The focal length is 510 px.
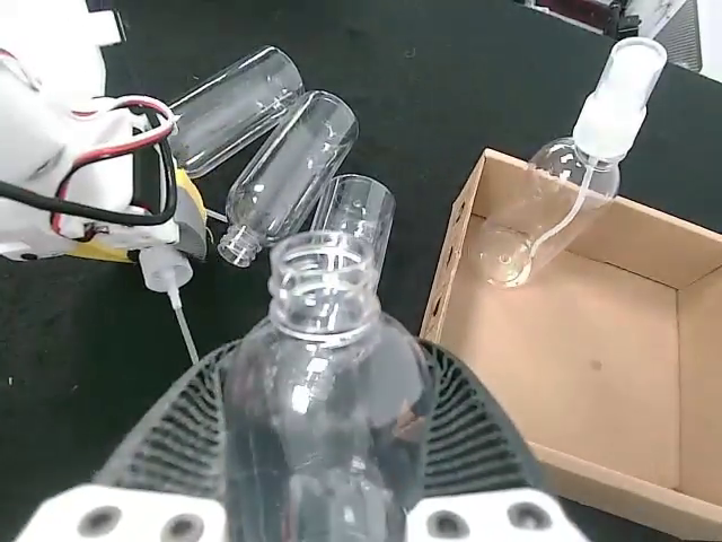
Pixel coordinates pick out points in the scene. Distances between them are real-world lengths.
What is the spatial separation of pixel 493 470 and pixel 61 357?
22.9cm

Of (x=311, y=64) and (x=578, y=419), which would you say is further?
(x=311, y=64)

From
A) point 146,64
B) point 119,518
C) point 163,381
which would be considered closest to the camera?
point 119,518

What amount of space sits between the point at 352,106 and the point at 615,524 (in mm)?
284

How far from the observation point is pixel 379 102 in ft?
1.150

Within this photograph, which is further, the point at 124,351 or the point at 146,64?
the point at 146,64

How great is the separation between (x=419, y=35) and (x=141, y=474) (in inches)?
14.72

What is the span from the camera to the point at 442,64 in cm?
37.4

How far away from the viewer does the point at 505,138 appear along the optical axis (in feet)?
1.150

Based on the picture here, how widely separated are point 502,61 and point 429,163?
11.6 centimetres

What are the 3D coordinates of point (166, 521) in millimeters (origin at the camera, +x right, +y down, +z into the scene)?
(-27, 36, 73)

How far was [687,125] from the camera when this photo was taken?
379mm

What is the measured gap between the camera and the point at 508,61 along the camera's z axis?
1.262 feet

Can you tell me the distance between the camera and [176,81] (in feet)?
1.100

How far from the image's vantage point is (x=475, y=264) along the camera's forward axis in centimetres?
30.7

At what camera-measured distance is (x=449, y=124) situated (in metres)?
0.351

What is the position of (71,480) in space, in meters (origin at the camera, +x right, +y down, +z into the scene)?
(-0.126, 0.095, 0.227)

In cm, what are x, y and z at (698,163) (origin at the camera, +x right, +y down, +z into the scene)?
(24.4, -7.3, 36.3)

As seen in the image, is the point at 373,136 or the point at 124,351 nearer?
the point at 124,351

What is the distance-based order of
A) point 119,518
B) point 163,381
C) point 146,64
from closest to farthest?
point 119,518 → point 163,381 → point 146,64

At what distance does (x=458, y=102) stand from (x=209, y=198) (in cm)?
18.5

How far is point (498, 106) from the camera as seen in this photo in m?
0.363

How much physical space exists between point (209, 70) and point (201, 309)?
171mm
